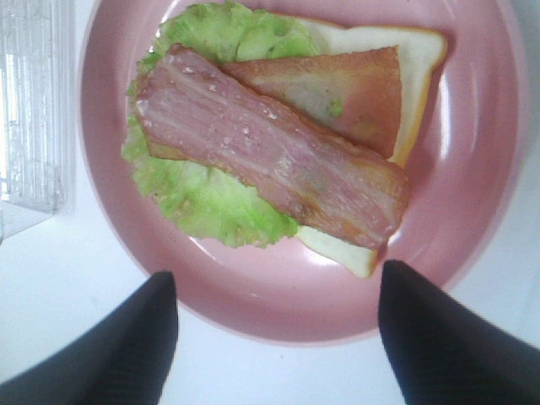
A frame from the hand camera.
If a horizontal line sweeps down the photo from its top edge, which would it touch first, the bread slice at (423,46) or the sandwich? Format: JSON
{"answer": "the bread slice"}
If grasping right here misses the bread slice at (423,46), should the retry be further to the left or right in the camera view? Format: JSON
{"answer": "right"}
Knock the bread slice at (423,46) into the sandwich: which way does the sandwich go on camera, right or left? Format: JSON
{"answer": "left"}
